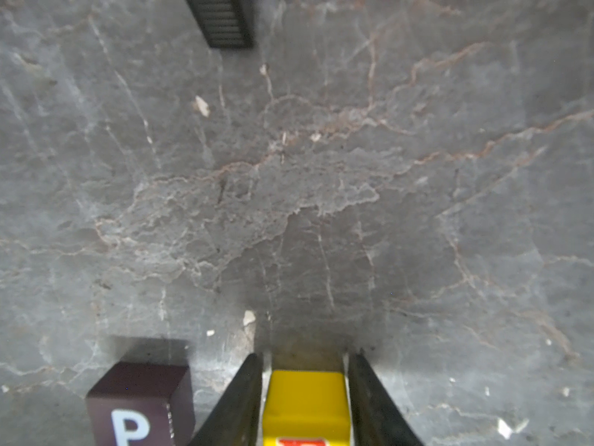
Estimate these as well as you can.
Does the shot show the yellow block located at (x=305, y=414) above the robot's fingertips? no
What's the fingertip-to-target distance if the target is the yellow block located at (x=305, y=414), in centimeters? 1.6
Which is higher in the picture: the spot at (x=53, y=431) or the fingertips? the fingertips
